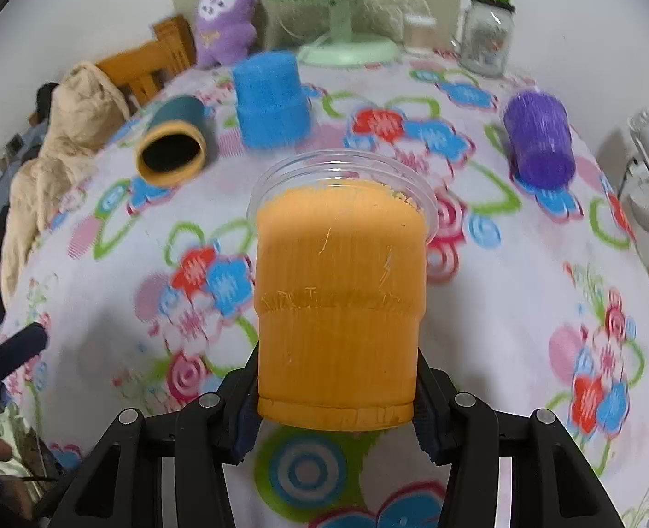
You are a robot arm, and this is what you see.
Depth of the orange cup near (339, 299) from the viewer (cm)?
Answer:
It's 7.4 cm away.
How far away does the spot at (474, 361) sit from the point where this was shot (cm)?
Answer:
The depth is 12.8 cm.
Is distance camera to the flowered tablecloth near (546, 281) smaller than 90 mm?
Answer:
Nope
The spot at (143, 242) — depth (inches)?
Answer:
Depth: 7.9 in.
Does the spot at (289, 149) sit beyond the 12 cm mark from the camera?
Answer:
Yep
